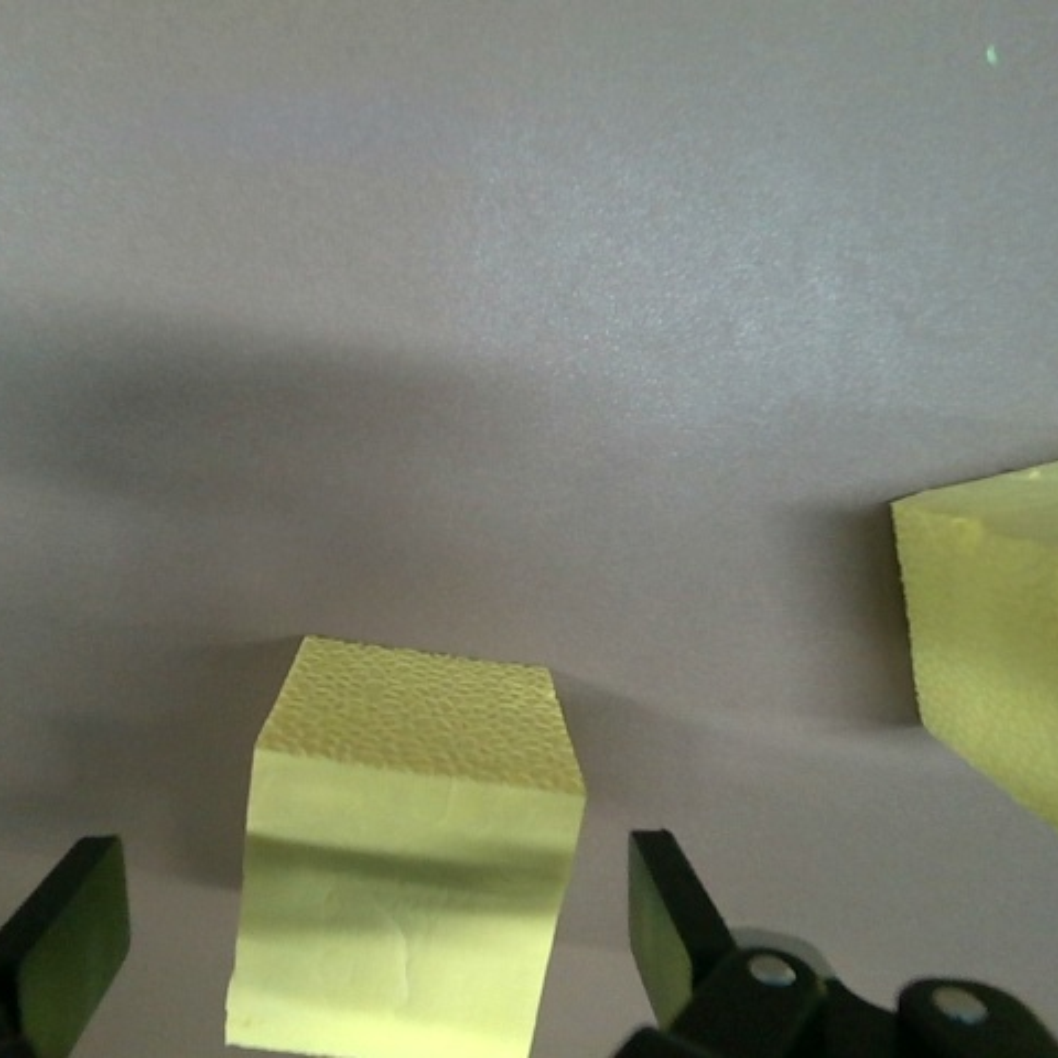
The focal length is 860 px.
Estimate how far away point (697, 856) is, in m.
0.214
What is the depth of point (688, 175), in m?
0.180
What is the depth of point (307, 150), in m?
0.182
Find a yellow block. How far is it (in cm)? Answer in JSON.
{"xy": [417, 794], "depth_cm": 15.1}
